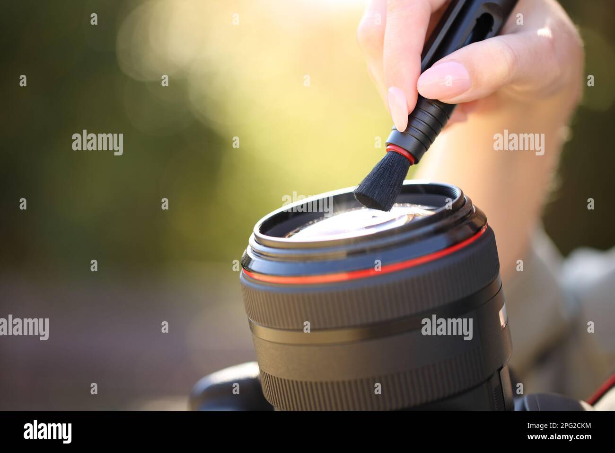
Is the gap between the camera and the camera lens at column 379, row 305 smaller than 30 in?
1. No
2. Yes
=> 2. Yes
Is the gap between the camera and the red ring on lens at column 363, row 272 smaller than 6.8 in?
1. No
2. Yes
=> 1. No
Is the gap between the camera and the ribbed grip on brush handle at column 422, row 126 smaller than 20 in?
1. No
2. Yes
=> 2. Yes
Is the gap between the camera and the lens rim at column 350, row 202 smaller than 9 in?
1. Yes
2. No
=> 2. No
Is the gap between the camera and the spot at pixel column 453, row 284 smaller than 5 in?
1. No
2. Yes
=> 1. No
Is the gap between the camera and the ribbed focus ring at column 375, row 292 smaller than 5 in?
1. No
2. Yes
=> 1. No
